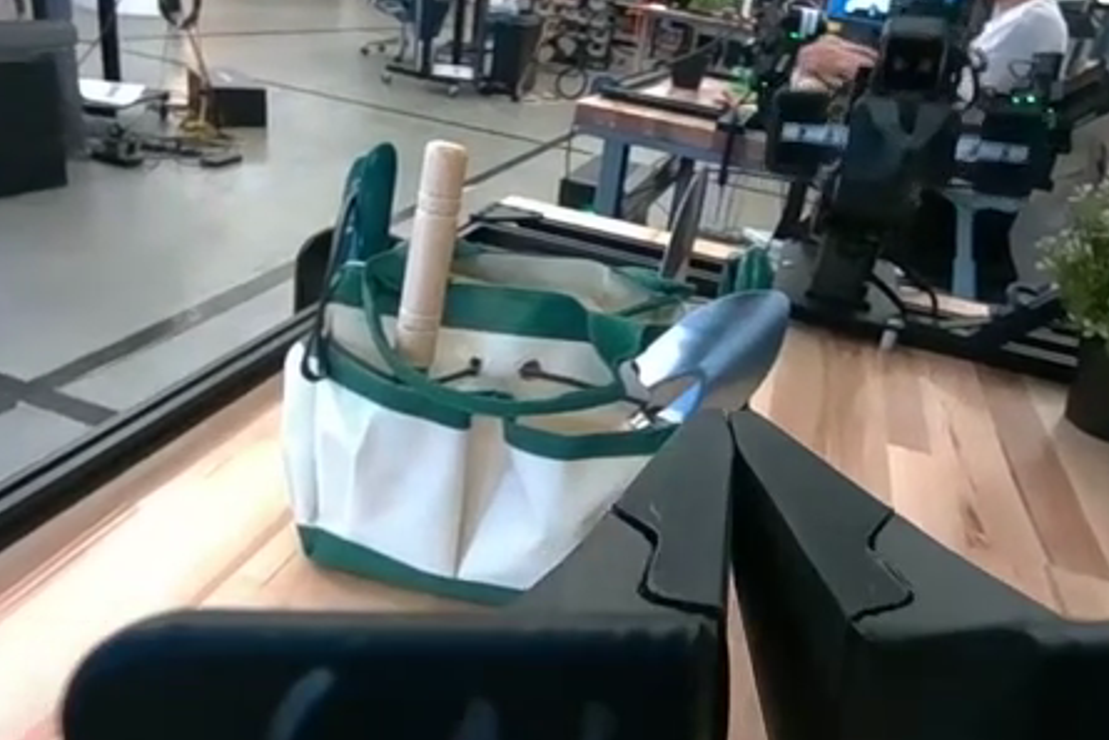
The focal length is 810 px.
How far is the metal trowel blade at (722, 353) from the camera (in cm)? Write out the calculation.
Actual size ≈ 7.6 cm
Endpoints: (625, 383), (782, 336)
Size in pixels = √((782 - 625)² + (383 - 336)²) = 164 px
Distance from the camera = focal length · actual size / size in pixels = 810 · 7.6 / 164 = 37.5 cm
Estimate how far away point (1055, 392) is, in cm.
71.9
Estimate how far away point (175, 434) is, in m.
0.447
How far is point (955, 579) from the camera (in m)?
0.063
